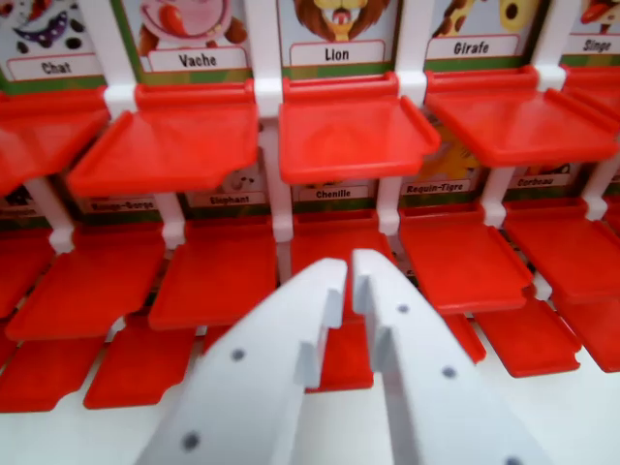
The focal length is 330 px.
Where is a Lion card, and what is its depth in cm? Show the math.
Position in the image: (332, 38)
Opposite edges: (281, 39), (395, 39)
Span in the image = 395 − 281 = 114 px
True span ≈ 2.5 cm
Distance = focal length × true span ÷ span in the image = 330 × 2.5 ÷ 114 = 7.2 cm
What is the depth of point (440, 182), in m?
0.101
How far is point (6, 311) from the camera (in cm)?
7.9
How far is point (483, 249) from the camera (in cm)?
9.1
